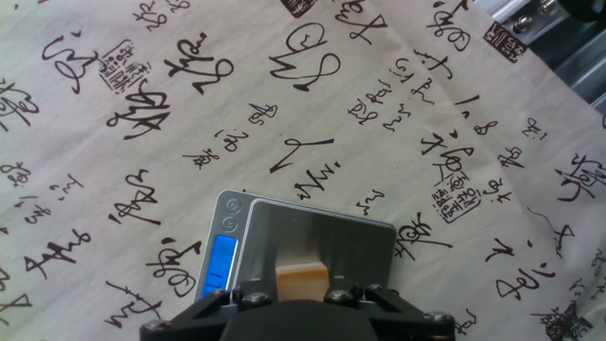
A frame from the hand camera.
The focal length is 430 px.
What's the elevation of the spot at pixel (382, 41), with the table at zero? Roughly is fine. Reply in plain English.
Its height is 2 cm.
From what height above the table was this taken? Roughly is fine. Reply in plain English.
It's 30 cm up.
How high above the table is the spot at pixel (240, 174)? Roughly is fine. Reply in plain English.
It's 0 cm up.
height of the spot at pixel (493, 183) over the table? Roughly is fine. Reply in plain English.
It's 2 cm up.
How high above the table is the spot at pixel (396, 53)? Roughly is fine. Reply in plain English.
Its height is 2 cm.
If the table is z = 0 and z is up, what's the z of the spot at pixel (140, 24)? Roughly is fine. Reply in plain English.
It's 0 cm up.
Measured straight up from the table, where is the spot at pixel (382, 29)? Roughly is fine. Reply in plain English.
Its height is 3 cm.
